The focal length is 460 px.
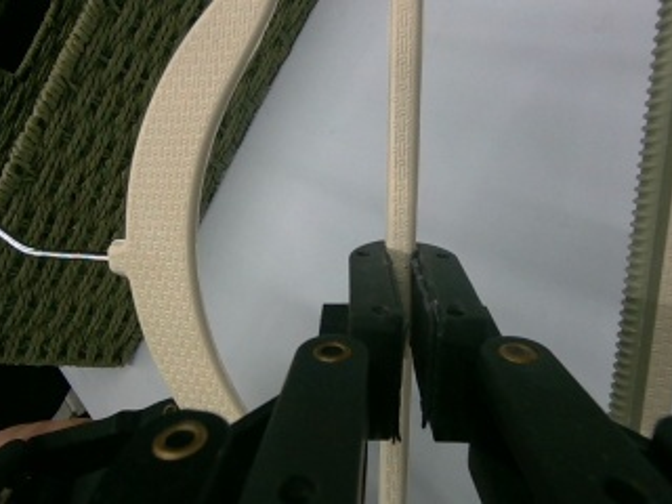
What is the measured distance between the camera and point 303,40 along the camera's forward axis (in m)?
0.325

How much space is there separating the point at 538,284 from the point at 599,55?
10.8 cm

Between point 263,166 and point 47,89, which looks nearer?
point 47,89

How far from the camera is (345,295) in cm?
24.7

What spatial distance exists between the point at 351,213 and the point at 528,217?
0.319ft

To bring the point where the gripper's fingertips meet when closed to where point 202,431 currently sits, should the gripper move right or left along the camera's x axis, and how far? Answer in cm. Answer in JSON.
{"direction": "left", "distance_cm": 3.2}

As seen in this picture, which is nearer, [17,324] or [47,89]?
[47,89]

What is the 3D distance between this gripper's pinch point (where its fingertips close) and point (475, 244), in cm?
11.2

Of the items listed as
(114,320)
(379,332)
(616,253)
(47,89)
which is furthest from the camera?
(114,320)

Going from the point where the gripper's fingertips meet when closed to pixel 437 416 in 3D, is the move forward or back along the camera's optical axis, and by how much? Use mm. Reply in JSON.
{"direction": "back", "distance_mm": 34}

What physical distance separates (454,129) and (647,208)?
0.535 ft

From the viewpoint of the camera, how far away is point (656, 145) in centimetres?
7.9

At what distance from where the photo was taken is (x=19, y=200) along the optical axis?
253mm

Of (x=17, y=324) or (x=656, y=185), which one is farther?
(x=17, y=324)

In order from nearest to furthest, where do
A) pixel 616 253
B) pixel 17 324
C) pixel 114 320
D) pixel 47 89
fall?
pixel 616 253, pixel 47 89, pixel 17 324, pixel 114 320

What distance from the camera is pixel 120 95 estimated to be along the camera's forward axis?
0.267 meters

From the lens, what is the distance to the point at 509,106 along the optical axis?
21.9 cm

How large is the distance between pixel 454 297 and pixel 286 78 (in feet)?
0.927

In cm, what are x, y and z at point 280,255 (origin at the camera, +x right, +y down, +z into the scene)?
(-3.3, 0.2, 28.3)

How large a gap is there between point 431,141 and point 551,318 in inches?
4.31

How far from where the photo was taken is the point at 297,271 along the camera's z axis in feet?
0.892

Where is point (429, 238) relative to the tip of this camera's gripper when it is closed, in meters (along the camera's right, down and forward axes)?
(0.032, -0.013, 0.114)

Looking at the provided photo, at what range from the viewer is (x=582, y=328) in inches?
6.92

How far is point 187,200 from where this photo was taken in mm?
88

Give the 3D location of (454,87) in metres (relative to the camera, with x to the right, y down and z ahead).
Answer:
(0.064, -0.088, 0.240)

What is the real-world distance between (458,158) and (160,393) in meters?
0.245

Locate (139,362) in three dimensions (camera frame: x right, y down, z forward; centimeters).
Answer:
(-14.0, 7.9, 33.5)
